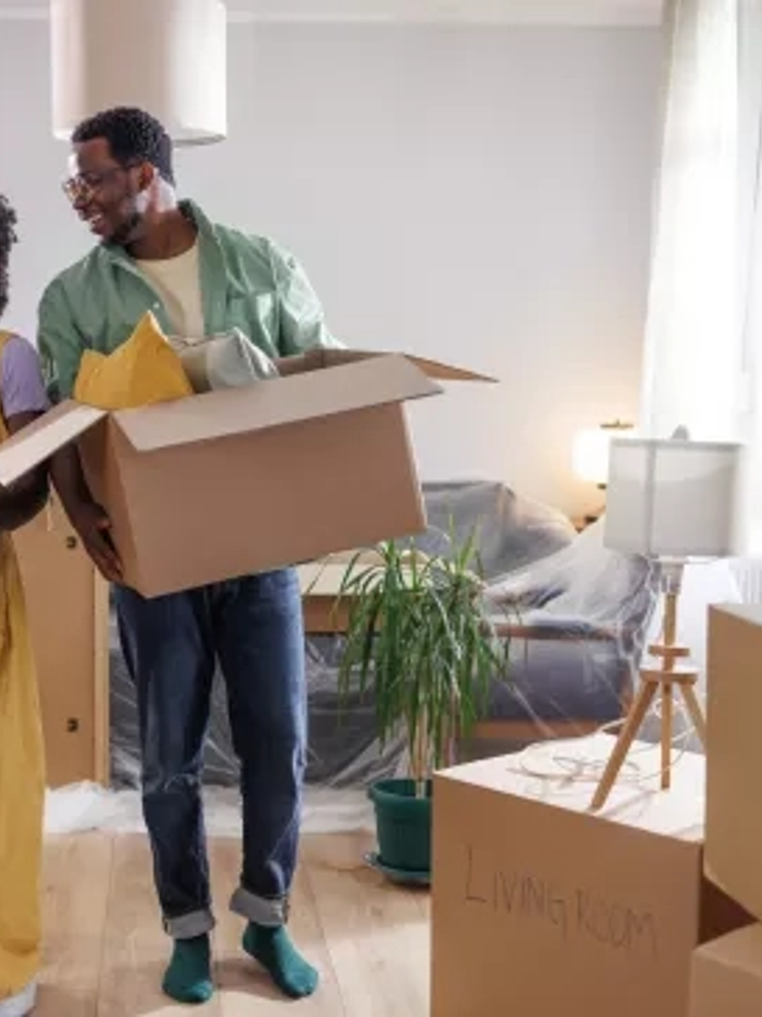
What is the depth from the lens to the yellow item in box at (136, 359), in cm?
188.5
